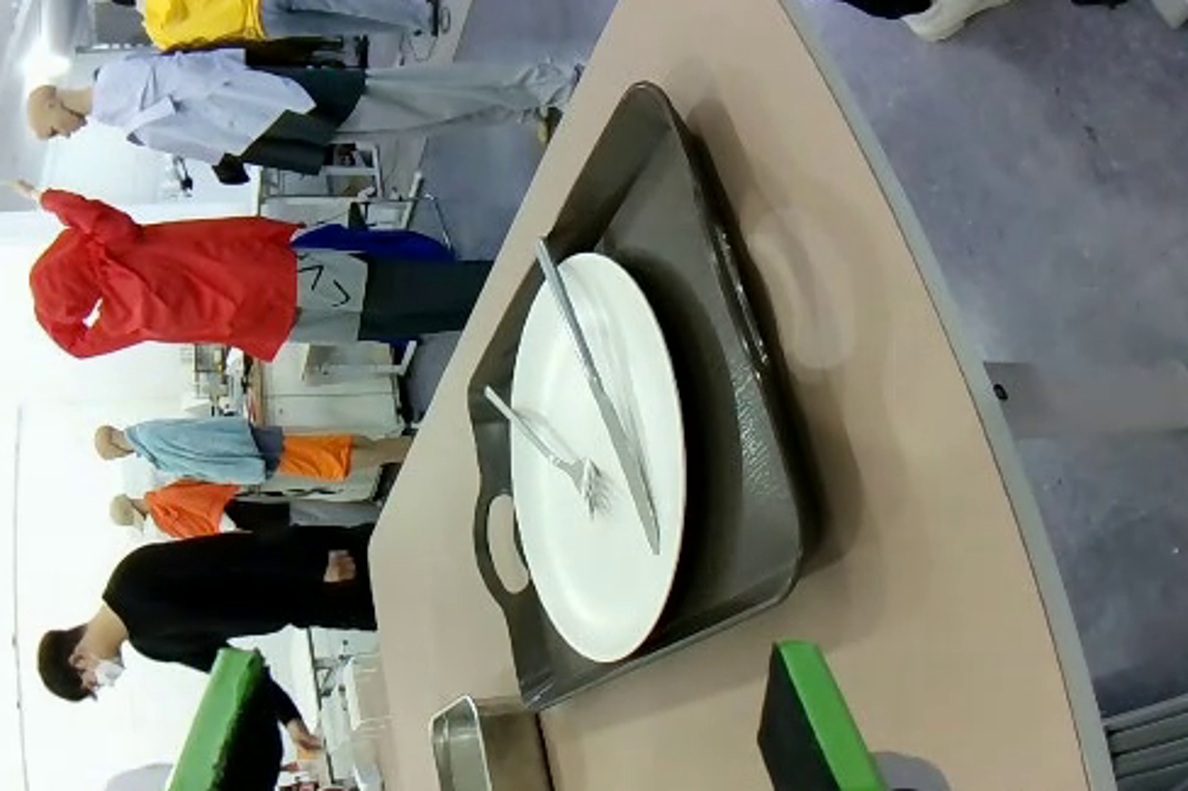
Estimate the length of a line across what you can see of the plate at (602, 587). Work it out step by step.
Actual span ~ 25.2 cm
Edge pixels: (598, 256), (598, 660)
Span in the image = 660 - 256 = 404 px
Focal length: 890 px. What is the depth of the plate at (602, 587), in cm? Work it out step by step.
Distance = focal length * actual span / span in the image = 890 * 25.2 / 404 = 55.5 cm
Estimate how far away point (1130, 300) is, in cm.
101.0
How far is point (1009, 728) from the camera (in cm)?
27.7
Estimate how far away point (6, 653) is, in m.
3.71
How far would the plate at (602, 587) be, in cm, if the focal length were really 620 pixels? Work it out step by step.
Distance = focal length * actual span / span in the image = 620 * 25.2 / 404 = 38.7 cm
